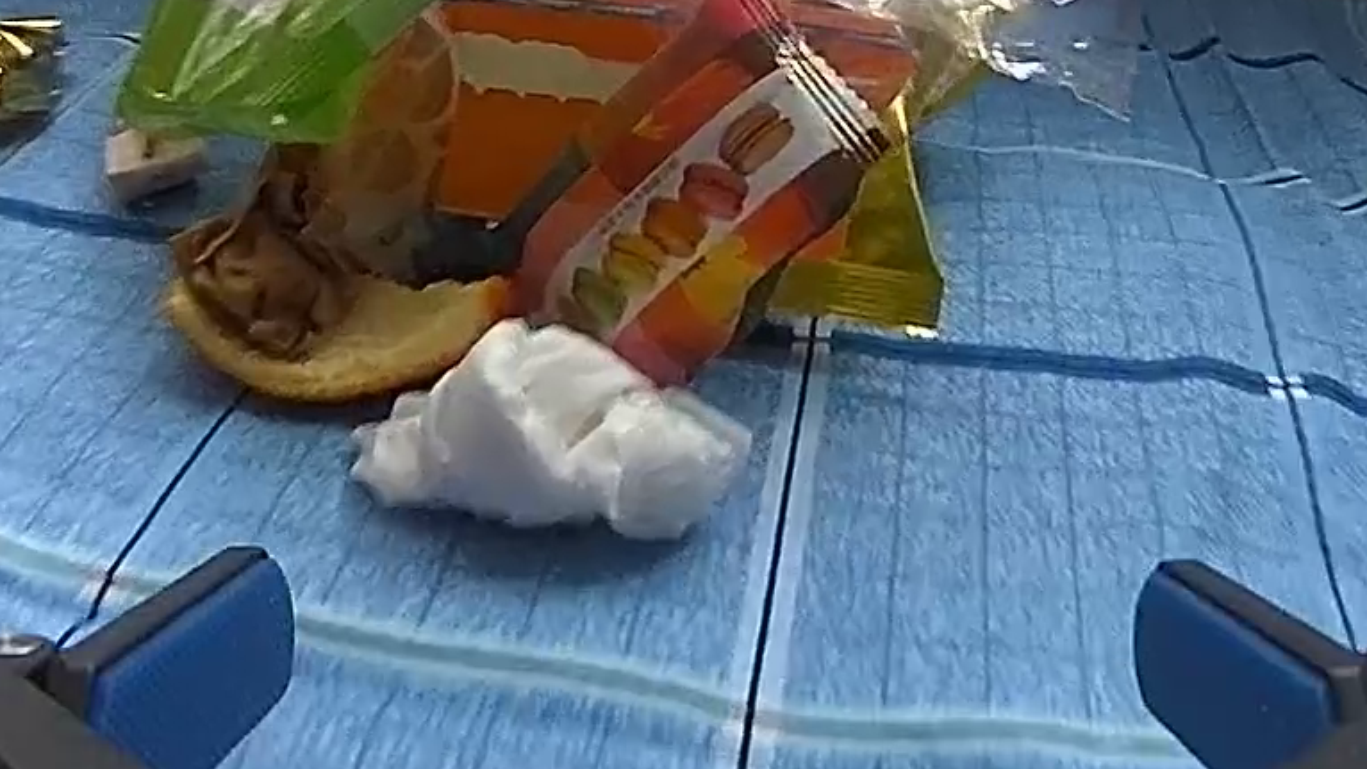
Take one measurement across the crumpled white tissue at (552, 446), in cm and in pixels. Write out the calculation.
True size ≈ 3.4 cm
Opposite edges: (539, 526), (573, 333)
Apparent size = √((573 - 539)² + (526 - 333)²) = 196 px
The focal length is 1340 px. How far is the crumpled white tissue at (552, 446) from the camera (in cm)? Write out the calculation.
Distance from the camera = focal length · true size / apparent size = 1340 · 3.4 / 196 = 23.2 cm
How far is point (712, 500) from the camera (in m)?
0.23
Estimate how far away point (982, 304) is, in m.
0.31
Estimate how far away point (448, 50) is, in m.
0.27
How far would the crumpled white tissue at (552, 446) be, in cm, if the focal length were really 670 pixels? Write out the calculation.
Distance from the camera = focal length · true size / apparent size = 670 · 3.4 / 196 = 11.6 cm
